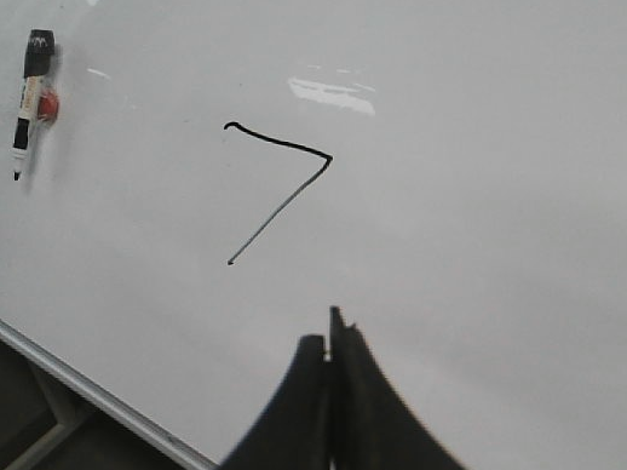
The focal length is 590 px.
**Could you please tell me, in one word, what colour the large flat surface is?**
White

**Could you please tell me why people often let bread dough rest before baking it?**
Resting gives the yeast time to produce gas, which makes the dough rise and the bread lighter.

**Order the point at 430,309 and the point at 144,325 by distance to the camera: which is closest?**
The point at 430,309

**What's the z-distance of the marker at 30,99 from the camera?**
54.6cm

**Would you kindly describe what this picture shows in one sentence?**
A whiteboard-like surface has a bent black line drawn on it, with a black-and-white marker and a small red object at the upper left and a dark, blurry gripper at the bottom.

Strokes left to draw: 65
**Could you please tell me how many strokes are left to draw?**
65 strokes

